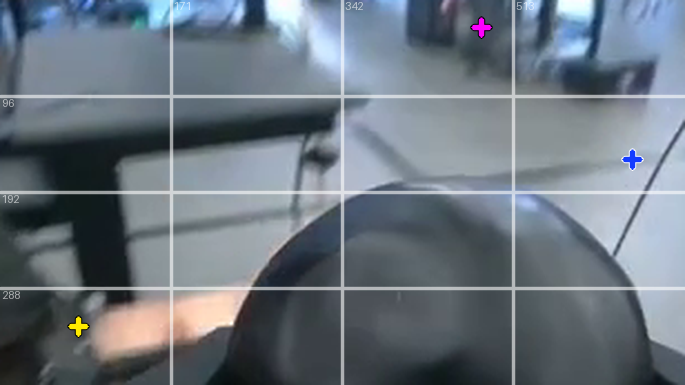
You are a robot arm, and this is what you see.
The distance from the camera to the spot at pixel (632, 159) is 353 centimetres.
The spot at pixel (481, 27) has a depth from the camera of 511 centimetres.
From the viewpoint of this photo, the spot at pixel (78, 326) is 70 centimetres away.
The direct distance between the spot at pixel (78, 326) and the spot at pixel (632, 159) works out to 331 centimetres.
